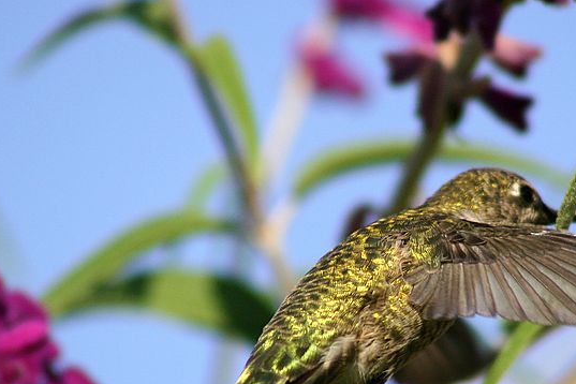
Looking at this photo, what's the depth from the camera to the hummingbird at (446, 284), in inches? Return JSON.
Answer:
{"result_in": 11.2}
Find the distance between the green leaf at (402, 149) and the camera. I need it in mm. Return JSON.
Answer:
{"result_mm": 391}
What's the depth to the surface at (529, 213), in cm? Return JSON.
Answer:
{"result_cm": 31.5}
